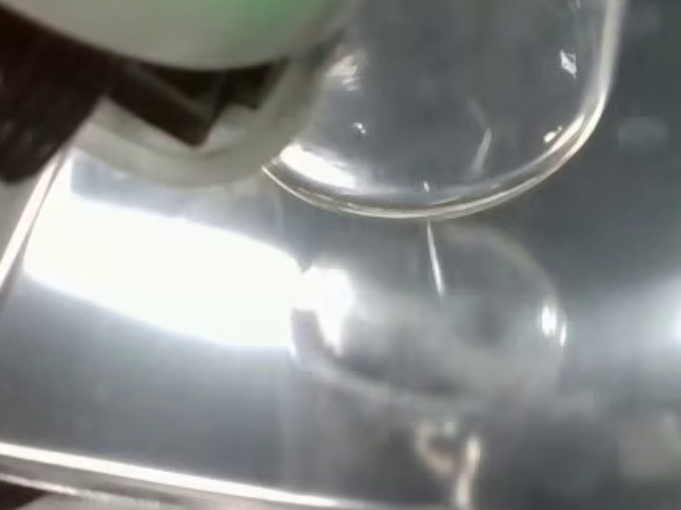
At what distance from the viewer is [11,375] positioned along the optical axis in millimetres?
170

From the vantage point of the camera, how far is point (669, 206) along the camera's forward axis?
18.6cm

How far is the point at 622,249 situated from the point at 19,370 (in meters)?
0.11

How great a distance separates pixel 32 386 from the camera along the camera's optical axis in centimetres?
16.9

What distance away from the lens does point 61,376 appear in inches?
6.70

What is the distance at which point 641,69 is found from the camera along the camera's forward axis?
21.1cm

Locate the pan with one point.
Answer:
(203, 329)

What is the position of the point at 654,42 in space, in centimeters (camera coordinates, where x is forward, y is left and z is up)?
(21.6, -6.8, 4.6)

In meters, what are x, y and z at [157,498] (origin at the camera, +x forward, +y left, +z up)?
(0.156, 0.030, -0.040)

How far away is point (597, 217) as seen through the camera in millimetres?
186

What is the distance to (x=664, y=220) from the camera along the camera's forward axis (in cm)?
18.4

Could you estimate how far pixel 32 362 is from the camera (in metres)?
0.17

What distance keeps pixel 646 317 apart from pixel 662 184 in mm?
32
